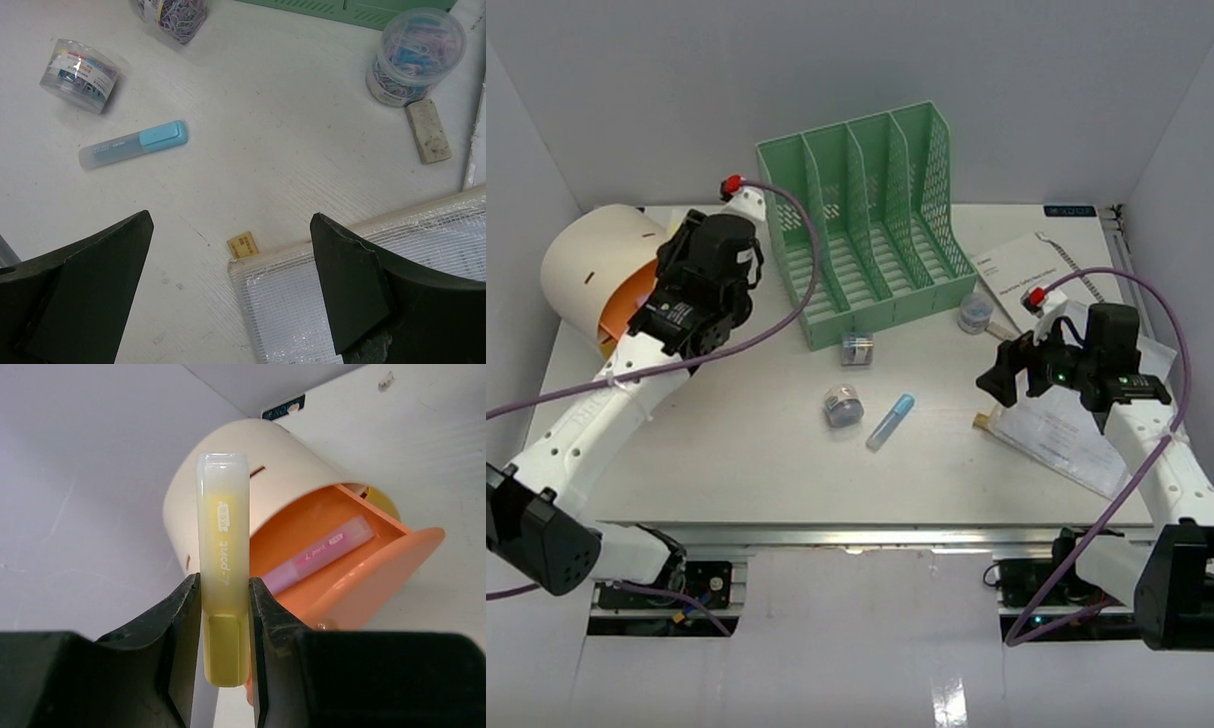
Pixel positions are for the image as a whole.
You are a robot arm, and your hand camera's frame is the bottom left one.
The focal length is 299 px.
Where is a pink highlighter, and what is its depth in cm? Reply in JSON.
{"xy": [322, 554], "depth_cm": 26.0}
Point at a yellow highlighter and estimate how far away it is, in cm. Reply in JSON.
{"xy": [222, 531], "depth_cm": 13.9}
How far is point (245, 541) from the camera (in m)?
0.141
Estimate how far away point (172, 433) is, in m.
0.537
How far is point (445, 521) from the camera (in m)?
0.368
